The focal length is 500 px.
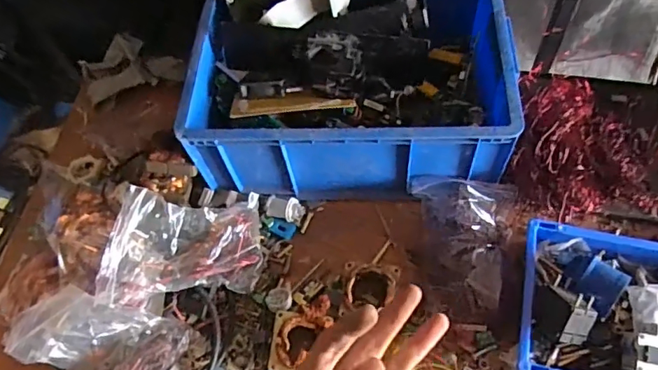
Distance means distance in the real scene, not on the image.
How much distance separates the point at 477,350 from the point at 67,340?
583mm

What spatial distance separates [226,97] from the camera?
82.3 centimetres

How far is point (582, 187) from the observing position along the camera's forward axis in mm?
735

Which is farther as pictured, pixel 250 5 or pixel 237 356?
pixel 250 5

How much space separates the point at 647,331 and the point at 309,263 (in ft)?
1.532

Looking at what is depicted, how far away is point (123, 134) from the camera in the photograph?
0.933 m

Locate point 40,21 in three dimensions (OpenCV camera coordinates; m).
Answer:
(-0.647, -0.367, 1.156)

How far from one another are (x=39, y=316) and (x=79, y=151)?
365 millimetres

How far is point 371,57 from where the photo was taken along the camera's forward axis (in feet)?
2.583

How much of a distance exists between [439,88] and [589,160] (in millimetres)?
271

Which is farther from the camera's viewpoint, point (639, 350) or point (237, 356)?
point (237, 356)

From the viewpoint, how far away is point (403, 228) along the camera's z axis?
814 millimetres

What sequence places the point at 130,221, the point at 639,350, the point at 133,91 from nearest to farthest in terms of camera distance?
the point at 639,350 < the point at 130,221 < the point at 133,91

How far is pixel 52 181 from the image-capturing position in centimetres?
90.8

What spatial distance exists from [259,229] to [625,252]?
542 millimetres

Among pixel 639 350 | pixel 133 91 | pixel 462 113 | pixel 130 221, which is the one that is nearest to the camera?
pixel 639 350

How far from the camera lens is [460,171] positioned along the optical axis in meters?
0.772

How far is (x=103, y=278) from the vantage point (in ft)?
2.279

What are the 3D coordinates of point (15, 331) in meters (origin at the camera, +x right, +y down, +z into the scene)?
(-0.396, 0.186, 0.654)

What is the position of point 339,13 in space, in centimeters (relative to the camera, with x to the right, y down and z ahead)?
(1.7, -27.7, 81.6)

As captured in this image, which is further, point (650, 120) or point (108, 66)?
point (108, 66)

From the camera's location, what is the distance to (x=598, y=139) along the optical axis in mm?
753

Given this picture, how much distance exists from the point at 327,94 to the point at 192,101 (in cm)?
19.6
